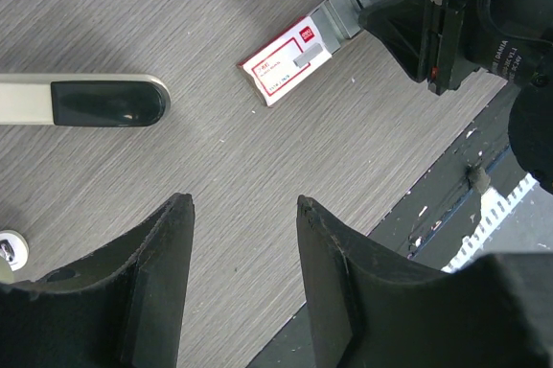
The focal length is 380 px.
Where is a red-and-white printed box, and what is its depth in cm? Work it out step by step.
Location: (292, 56)
Endpoints: (253, 86), (320, 37)
Span in the image = √((320 - 253)² + (86 - 37)²) = 83 px
Actual span ≈ 6.6 cm
Distance = focal length × actual span / span in the image = 380 × 6.6 / 83 = 30.2 cm
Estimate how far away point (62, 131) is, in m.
0.264
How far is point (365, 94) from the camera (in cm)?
33.5
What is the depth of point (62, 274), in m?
0.072
